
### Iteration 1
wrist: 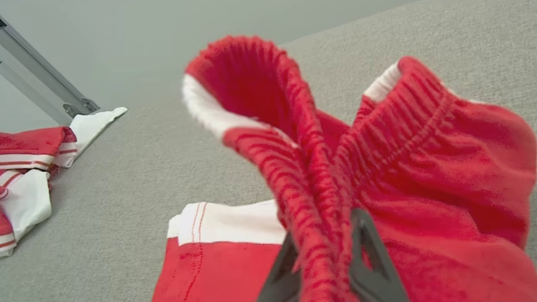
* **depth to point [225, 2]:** 84 cm
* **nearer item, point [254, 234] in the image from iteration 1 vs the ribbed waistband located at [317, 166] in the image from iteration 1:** The ribbed waistband located at [317, 166] in the image from iteration 1

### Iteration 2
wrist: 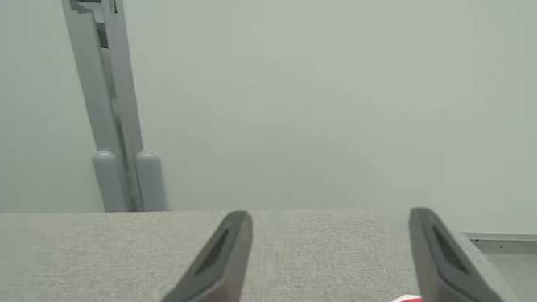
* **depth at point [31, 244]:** 36 cm
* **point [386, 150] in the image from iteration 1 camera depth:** 13 cm
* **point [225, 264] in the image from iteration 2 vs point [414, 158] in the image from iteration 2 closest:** Point [225, 264] in the image from iteration 2
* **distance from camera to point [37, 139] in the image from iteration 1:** 49 cm
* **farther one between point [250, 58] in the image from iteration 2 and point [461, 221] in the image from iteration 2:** Point [461, 221] in the image from iteration 2
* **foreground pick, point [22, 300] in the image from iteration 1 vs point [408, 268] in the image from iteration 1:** Point [408, 268] in the image from iteration 1
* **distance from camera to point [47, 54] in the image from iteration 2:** 65 cm
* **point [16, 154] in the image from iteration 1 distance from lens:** 48 cm
